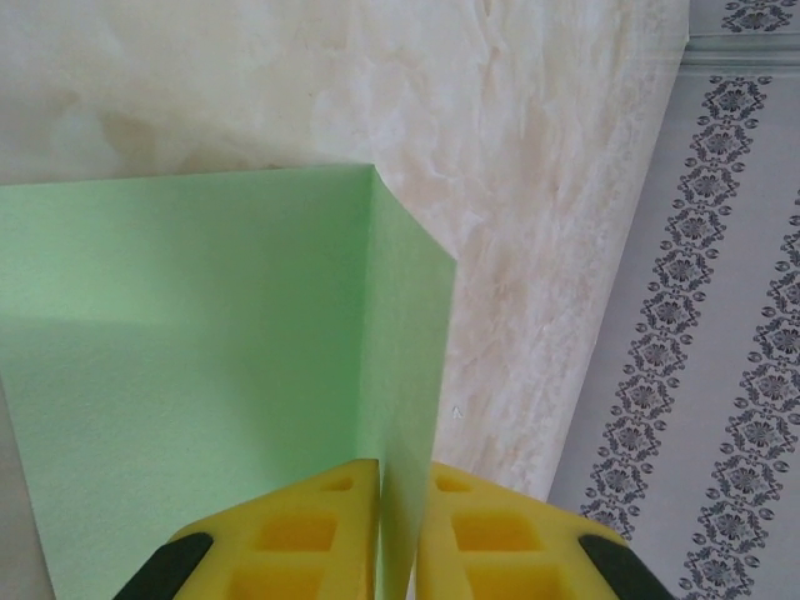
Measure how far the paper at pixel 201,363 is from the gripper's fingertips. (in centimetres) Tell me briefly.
The paper at pixel 201,363 is located 5.0 centimetres from the end effector's fingertips.

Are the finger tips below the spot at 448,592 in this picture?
No.

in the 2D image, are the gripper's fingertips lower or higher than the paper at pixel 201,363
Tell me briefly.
The gripper's fingertips are lower in the 2D image.

